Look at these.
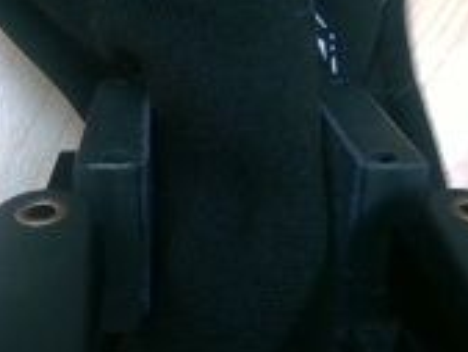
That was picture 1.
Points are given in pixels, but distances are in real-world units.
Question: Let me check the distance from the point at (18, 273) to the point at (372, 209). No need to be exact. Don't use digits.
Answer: Five centimetres

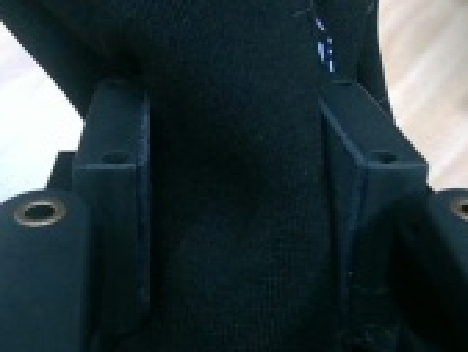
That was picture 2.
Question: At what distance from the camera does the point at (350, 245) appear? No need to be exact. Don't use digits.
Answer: Nine centimetres

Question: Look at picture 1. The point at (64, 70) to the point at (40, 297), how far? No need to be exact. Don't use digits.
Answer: Six centimetres

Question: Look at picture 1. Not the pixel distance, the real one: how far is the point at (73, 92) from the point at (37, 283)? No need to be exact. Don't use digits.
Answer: Six centimetres

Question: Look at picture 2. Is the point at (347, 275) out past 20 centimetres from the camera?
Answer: No

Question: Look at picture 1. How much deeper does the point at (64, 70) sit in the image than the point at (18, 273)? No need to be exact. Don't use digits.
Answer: Four centimetres

